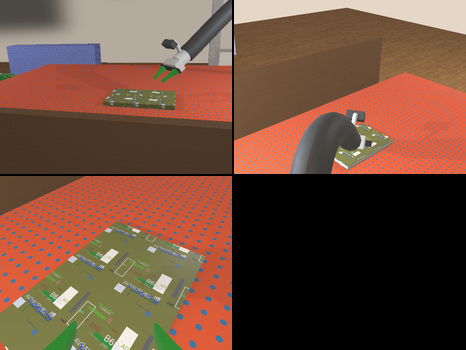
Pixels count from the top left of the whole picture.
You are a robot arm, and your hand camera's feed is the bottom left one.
Out of the book at [105, 294] and the point at [217, 185], which is closer in? Answer in JSON.
=> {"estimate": "book at [105, 294]"}
please estimate depth for the point at [57, 278]
[inches] Answer in JSON.
=> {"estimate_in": 7.9}
how far past the point at [229, 246] is the point at [170, 205], depth-wise
[inches] Answer in JSON.
=> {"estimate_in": 3.7}
